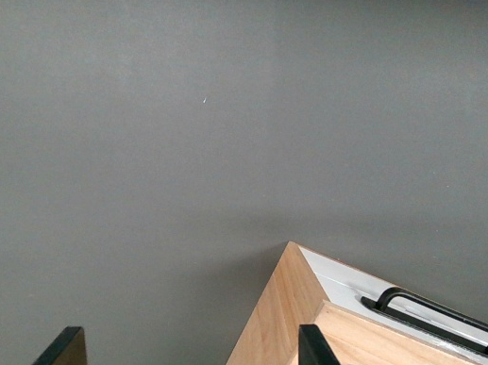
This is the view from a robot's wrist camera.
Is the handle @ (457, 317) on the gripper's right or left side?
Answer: Right
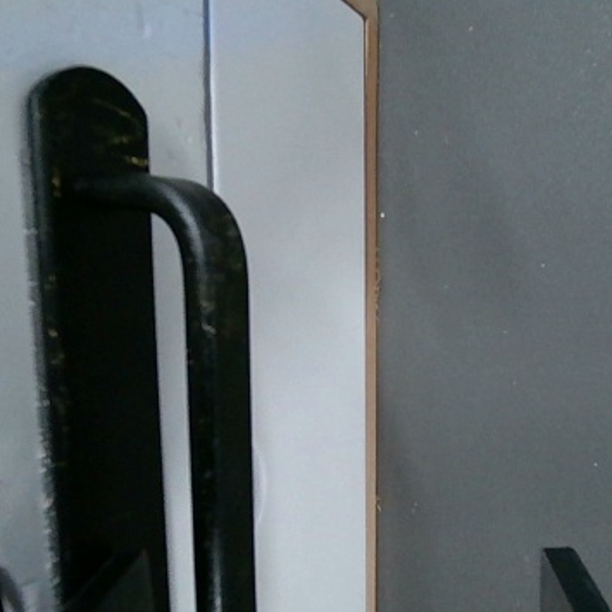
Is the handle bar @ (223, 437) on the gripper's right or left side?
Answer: Left
